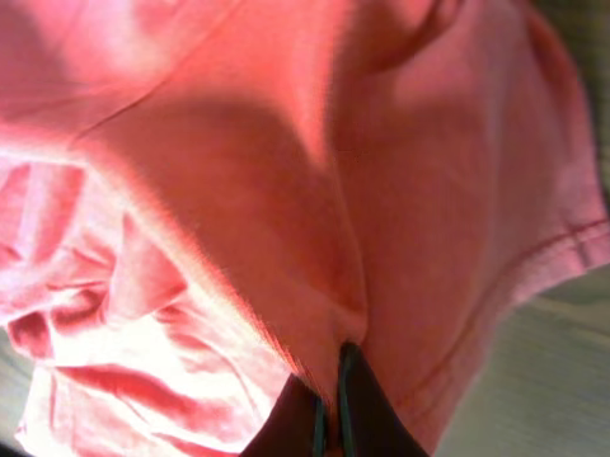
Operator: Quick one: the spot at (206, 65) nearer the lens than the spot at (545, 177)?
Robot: no
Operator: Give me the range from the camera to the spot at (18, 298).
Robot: 11.8 in
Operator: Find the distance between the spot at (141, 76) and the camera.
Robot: 8.6 in
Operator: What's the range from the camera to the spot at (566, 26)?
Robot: 5.9 in
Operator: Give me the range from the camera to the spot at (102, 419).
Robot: 13.8 in
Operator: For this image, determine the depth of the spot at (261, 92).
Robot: 7.5 in
